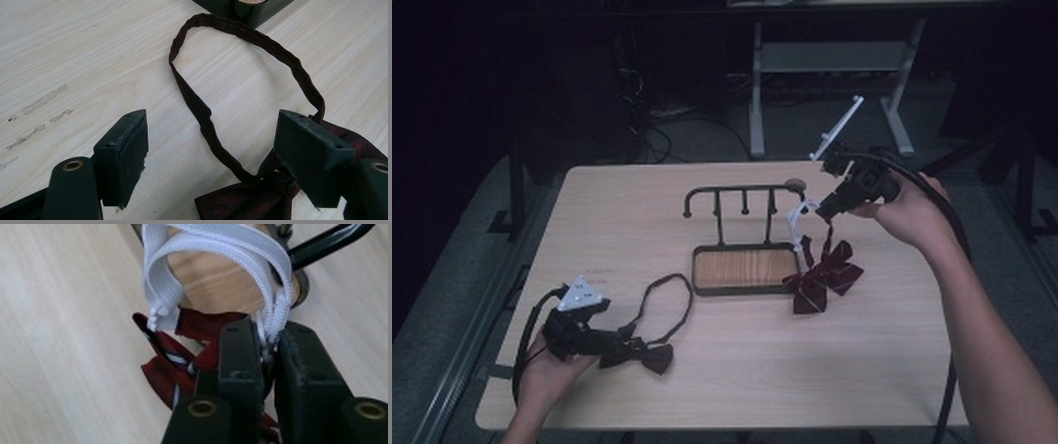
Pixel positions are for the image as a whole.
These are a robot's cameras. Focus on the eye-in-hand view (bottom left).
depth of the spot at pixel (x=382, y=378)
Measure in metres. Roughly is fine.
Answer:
0.30
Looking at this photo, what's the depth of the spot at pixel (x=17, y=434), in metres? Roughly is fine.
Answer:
0.31
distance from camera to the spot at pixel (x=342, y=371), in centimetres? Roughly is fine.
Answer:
30
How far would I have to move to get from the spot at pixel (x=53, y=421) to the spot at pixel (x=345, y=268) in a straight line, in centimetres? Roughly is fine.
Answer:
27
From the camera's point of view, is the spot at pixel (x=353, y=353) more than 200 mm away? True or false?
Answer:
true
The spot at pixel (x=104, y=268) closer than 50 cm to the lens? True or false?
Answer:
true
